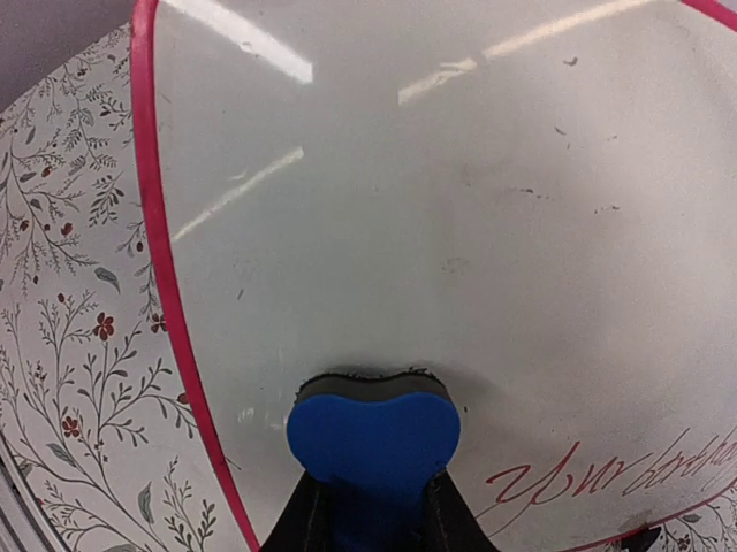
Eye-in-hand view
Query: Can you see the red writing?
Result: yes
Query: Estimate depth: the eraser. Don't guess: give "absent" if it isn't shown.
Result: Roughly 7.8 cm.
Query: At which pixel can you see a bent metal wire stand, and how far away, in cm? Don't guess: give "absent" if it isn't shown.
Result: absent
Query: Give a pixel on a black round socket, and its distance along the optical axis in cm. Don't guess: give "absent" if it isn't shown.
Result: absent
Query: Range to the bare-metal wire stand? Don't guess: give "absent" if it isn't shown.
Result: absent
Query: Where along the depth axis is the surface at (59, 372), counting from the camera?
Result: I'd say 21.3 cm.
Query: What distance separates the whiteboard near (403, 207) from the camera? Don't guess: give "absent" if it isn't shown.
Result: Around 8.6 cm.
